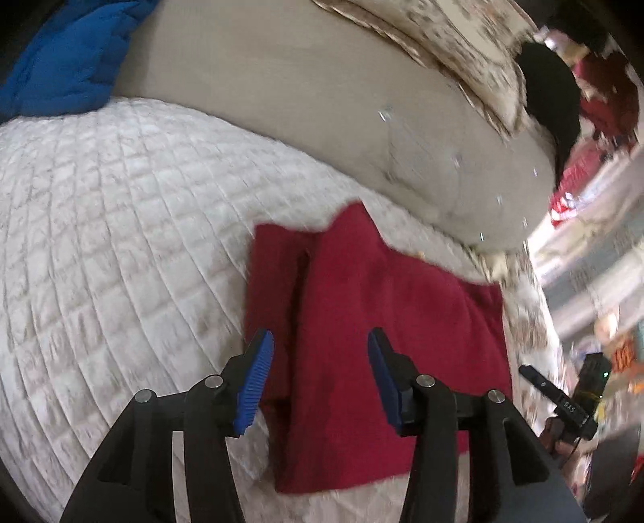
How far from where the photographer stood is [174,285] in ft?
0.552

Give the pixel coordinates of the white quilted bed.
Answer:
(101,225)

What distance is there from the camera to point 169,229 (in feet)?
0.614

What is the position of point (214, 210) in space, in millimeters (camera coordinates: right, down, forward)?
(-106, -58, 222)

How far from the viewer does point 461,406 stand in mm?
64

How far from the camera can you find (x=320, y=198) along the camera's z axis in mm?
314

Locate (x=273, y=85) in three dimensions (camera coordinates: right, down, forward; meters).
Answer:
(-0.073, -0.276, 0.291)

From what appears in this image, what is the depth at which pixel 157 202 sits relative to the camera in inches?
7.54

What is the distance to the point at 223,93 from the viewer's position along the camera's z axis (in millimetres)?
292

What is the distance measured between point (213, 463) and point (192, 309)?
5.69 inches

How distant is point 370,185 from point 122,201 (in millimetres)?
387

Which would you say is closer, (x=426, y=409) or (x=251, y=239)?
(x=426, y=409)

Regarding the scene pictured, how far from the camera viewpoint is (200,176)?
0.234 meters

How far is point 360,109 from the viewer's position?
32.1 cm

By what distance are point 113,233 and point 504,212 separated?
27.04 inches

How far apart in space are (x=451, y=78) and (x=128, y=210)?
48.8cm

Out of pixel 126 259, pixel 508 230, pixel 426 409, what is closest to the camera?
pixel 426 409

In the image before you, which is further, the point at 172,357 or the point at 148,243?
the point at 148,243

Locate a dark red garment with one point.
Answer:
[374, 322]
